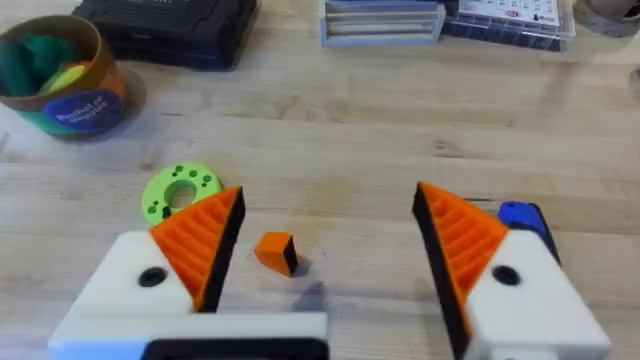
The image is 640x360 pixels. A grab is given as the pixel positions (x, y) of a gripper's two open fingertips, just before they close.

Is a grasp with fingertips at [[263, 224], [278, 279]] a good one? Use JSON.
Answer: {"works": true}

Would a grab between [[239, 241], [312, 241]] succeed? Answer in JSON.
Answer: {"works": true}

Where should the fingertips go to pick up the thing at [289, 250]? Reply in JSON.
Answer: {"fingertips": [[264, 268], [285, 229]]}

